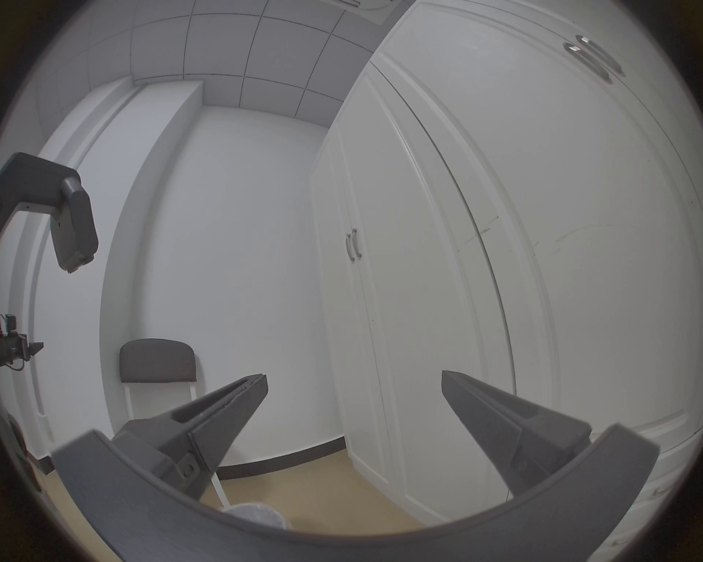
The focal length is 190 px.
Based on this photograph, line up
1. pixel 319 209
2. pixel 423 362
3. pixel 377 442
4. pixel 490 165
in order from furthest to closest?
pixel 319 209 → pixel 377 442 → pixel 423 362 → pixel 490 165

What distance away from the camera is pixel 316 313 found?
1144 mm

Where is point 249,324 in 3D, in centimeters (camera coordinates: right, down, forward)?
(-55.3, 23.1, 94.0)

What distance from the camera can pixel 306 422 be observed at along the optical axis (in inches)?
36.05

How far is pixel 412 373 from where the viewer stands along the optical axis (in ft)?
1.417

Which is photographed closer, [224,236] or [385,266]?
[385,266]

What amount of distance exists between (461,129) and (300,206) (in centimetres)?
121.0

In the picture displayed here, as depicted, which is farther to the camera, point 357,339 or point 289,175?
point 289,175

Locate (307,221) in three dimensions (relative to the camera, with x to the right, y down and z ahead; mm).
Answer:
(-311, -430, 1299)

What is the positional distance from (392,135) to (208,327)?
45.09 inches

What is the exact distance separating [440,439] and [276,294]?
39.81 inches

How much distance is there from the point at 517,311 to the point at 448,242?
177mm

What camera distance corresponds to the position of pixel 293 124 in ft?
5.043

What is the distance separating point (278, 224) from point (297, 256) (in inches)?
10.17

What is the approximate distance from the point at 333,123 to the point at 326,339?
1.207m

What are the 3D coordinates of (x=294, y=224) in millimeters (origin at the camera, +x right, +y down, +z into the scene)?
(-391, -392, 1245)

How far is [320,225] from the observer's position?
951 mm

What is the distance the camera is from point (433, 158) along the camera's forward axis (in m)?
0.349

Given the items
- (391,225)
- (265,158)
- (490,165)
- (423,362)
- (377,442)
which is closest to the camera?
(490,165)

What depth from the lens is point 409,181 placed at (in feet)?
1.378

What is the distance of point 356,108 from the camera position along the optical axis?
1.990ft

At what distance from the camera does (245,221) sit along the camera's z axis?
1080 mm

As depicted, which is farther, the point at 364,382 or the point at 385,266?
the point at 364,382
